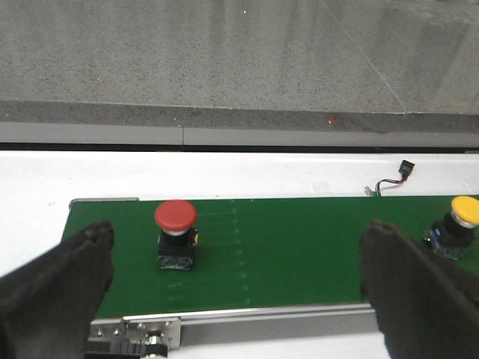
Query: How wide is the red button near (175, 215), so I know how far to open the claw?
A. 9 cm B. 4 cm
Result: B. 4 cm
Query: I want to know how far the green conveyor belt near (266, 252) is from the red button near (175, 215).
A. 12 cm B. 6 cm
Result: A. 12 cm
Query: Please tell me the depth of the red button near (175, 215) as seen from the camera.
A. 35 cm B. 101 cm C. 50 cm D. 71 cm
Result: A. 35 cm
